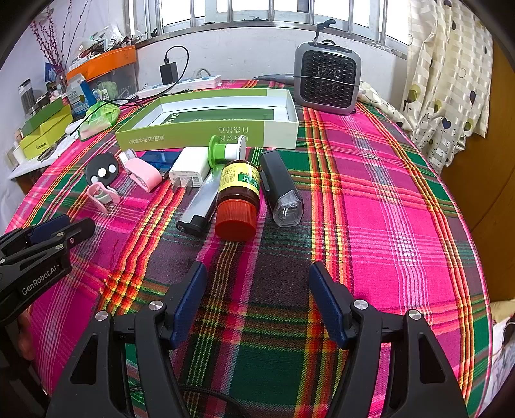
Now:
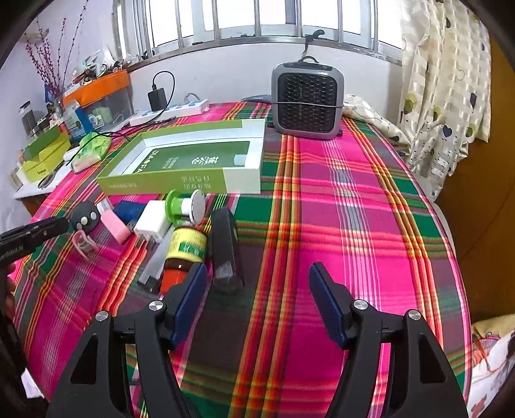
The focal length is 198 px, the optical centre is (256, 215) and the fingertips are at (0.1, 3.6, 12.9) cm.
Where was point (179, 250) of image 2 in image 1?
[238, 180]
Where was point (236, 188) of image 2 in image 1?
[272, 142]
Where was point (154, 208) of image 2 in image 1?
[192, 152]
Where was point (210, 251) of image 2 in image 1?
[266, 186]
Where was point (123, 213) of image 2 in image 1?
[151, 161]
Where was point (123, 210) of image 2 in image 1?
[150, 160]
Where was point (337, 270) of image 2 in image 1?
[377, 211]
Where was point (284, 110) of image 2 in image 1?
[306, 83]
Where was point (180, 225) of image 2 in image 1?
[232, 162]
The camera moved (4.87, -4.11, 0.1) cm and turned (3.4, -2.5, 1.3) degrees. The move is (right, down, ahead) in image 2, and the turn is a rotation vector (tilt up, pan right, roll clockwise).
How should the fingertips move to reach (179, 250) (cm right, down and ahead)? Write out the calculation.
Same point in image 1: (238, 180)
Lens distortion: small
With the camera's turn undone = (238, 180) rotated by (-3.4, 2.5, -1.3) degrees = (246, 192)
Shift in x = 246 - 179 = 67 px
Pixels from centre = 246 - 256 = -10 px
Depth = (focal length * move right - pixels from centre * move ahead) / shift = (198 * 4.87 - (-10) * 0.1) / 67 = (964.26 - (-1)) / 67 = 965.26 / 67 = 14.4 cm
Right of the camera: about -6.0 cm
Down from the camera: about 2.7 cm
Offset = (right, down, depth) - fingertips = (-6.0, 2.7, 14.4) - (0.1, 3.6, 12.9) = (-6.1, -0.9, 1.5) cm
Between the fingers? no
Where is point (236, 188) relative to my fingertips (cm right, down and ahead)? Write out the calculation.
Same point in image 1: (272, 142)
Lens distortion: small
With the camera's turn undone = (272, 142) rotated by (-3.4, 2.5, -1.3) degrees = (279, 154)
Shift in x = 279 - 236 = 43 px
Pixels from centre = 279 - 256 = 23 px
Depth = (focal length * move right - pixels from centre * move ahead) / shift = (198 * 4.87 - 23 * 0.1) / 43 = (964.26 - 2.3) / 43 = 961.96 / 43 = 22.4 cm
Right of the camera = (x - centre x) * depth / focal length = (236 - 256) * 22.4 / 198 = -2.3 cm
Down from the camera = (y - centre y) * depth / focal length = (188 - 215) * 22.4 / 198 = -3.1 cm
Offset = (right, down, depth) - fingertips = (-2.3, -3.1, 22.4) - (0.1, 3.6, 12.9) = (-2.4, -6.7, 9.5) cm
Between the fingers? no
